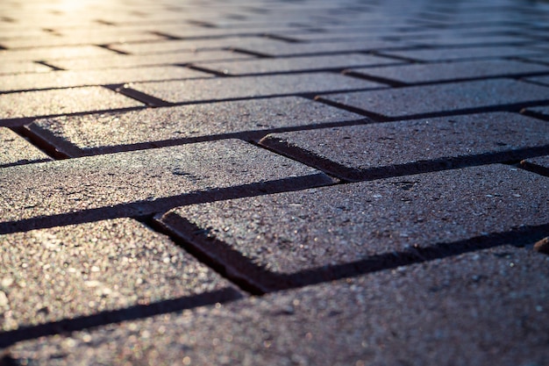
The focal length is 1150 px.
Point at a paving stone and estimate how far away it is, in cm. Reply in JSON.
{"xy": [181, 123], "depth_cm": 67.5}
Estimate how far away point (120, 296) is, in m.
0.45
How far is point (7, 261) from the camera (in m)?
0.47
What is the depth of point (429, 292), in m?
0.46
